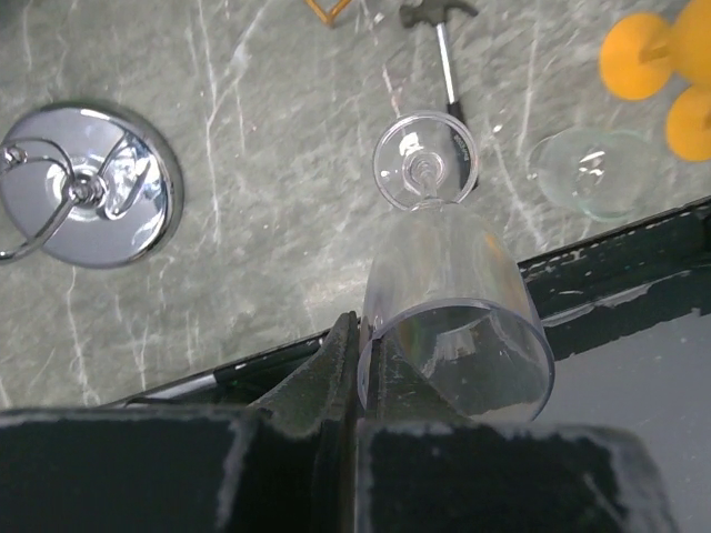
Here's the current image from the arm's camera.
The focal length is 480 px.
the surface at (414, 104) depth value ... 429 mm
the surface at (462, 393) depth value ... 143 mm
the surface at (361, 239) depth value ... 464 mm
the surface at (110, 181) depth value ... 422 mm
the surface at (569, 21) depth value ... 411 mm
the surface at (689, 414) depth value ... 537 mm
